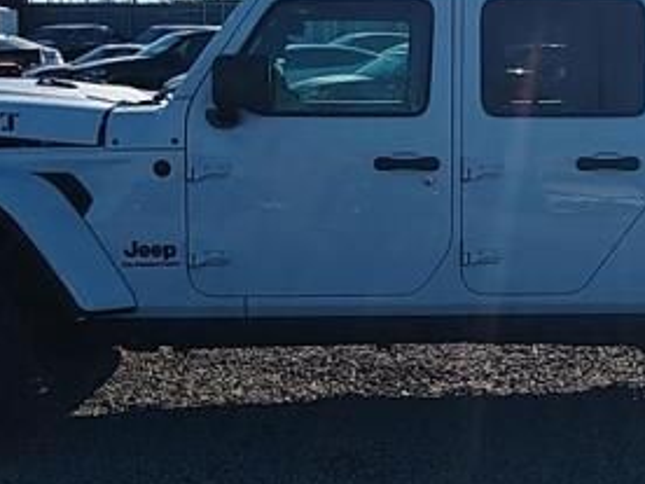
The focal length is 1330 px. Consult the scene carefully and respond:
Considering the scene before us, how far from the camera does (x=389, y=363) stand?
23.1ft

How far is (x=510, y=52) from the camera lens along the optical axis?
5419 mm

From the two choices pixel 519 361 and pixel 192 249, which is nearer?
pixel 192 249

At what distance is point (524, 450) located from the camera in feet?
18.7

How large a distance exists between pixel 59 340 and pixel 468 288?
172 centimetres

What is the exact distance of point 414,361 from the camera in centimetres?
707

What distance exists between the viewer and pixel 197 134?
5.41 m

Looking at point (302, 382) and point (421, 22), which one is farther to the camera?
point (302, 382)

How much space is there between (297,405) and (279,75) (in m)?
1.76

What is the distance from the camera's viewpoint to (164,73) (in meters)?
21.5

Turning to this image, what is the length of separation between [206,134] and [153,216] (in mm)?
396

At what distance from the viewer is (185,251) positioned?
18.0ft

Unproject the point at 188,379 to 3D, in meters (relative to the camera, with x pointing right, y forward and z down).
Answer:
(-0.68, 6.90, 0.70)

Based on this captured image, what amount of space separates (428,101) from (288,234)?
2.58ft

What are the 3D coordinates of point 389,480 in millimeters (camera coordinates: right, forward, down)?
(271, 5384, 960)

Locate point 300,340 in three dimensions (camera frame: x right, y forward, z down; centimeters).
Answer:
(-9, 555, 40)

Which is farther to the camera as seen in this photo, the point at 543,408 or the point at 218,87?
the point at 543,408

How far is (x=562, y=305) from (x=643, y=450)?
758 millimetres

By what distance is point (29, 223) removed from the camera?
536 cm

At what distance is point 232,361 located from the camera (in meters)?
7.19

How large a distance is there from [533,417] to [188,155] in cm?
205
